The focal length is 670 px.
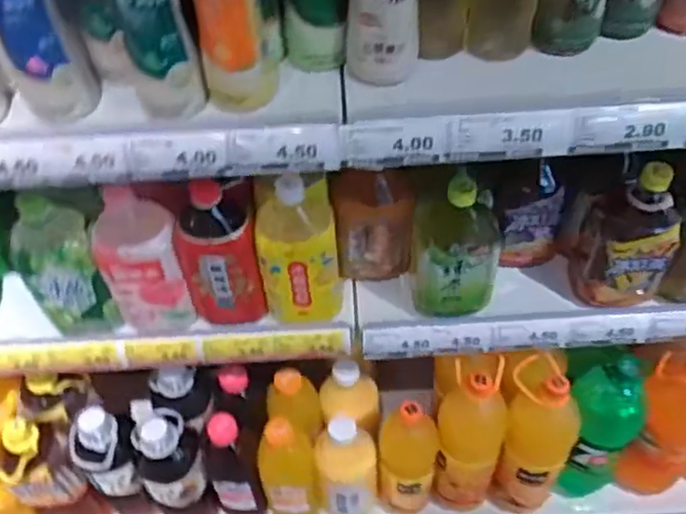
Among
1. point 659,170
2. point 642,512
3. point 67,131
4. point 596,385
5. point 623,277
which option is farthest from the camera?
point 642,512

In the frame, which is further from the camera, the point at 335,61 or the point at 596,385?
the point at 596,385

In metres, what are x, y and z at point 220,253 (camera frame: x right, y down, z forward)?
(-0.140, -0.004, 0.760)

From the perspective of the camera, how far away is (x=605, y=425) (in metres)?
0.99

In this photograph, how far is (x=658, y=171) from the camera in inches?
28.14

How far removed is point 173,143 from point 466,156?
26.7 cm

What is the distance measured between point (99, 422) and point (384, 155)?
62.4 centimetres

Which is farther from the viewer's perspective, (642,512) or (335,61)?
(642,512)

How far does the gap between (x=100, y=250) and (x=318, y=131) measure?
0.30 meters

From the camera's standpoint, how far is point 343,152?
1.980 feet

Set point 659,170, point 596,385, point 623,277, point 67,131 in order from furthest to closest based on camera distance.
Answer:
point 596,385
point 623,277
point 659,170
point 67,131

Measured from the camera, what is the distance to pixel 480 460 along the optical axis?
1010mm

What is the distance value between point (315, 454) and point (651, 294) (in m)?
0.53

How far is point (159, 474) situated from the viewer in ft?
3.23

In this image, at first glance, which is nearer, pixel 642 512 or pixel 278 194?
pixel 278 194

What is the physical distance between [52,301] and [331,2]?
1.595 ft

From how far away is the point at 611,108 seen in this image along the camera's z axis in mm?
599

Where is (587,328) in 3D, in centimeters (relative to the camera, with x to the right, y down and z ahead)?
(31.5, 9.2, 85.7)

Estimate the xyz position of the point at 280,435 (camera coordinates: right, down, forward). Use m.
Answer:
(-0.091, 0.257, 0.960)

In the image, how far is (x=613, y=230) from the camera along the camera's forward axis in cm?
75.4

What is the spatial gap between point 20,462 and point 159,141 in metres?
0.57

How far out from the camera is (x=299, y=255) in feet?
2.46

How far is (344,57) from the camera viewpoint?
633 mm
